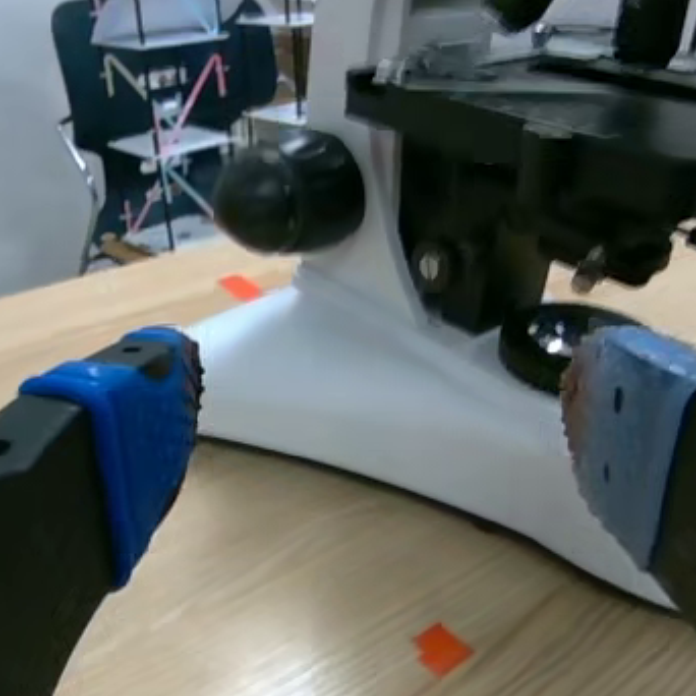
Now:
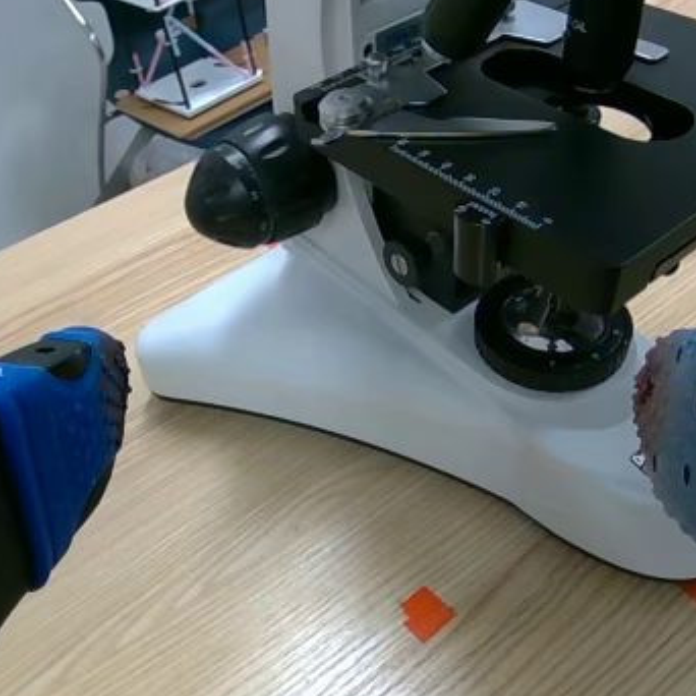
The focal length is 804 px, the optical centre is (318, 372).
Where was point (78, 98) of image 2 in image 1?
[63, 243]
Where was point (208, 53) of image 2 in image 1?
[198, 209]
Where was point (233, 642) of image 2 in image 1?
[215, 669]
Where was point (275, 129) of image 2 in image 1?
[309, 137]
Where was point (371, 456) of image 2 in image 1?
[374, 498]
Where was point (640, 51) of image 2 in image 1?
[677, 62]
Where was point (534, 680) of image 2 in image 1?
out of view
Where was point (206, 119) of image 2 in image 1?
hidden
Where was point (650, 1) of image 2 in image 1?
hidden
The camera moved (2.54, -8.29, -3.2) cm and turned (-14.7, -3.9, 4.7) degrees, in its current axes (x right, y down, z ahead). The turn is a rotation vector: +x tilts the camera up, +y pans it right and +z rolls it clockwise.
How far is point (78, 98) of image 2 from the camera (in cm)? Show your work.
In image 1: (63, 243)
Lens distortion: small
Corrected for the turn = (63, 243) rotated by (14.7, 3.9, -4.7) degrees = (87, 44)
Disparity in y = 44 - 98 = -54 px
Pixels from centre = 44 - 372 = -328 px
Depth = (focal length * move down - pixels from centre * move ahead) / disparity = (804 * (-8.29) - (-328) * (-3.2)) / (-54) = (-6665.16 - 1049.6) / (-54) = -7714.76 / (-54) = 142.9 cm
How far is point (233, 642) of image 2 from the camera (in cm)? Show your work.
In image 1: (215, 669)
Lens distortion: small
Corrected for the turn = (215, 669) rotated by (14.7, 3.9, -4.7) degrees = (290, 454)
Disparity in y = 454 - 642 = -188 px
Pixels from centre = 454 - 372 = 82 px
Depth = (focal length * move down - pixels from centre * move ahead) / disparity = (804 * (-8.29) - 82 * (-3.2)) / (-188) = (-6665.16 - (-262.4)) / (-188) = -6402.76 / (-188) = 34.1 cm
